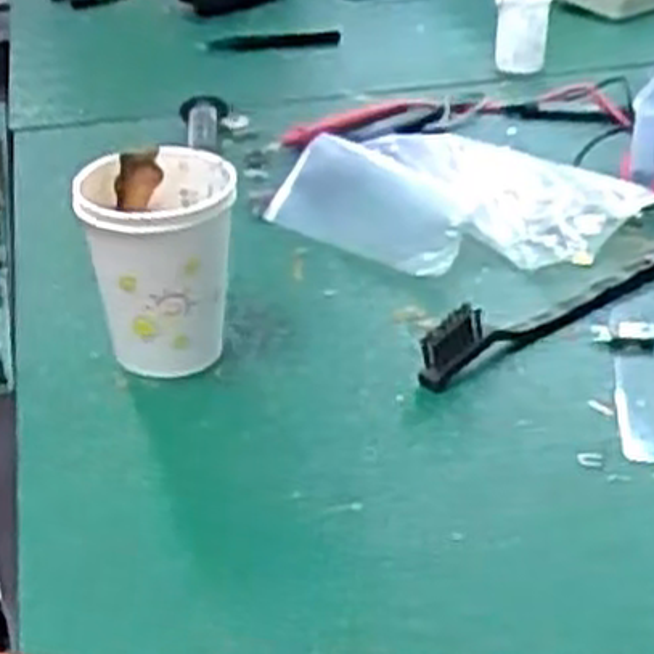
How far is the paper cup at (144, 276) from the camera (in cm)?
56.8
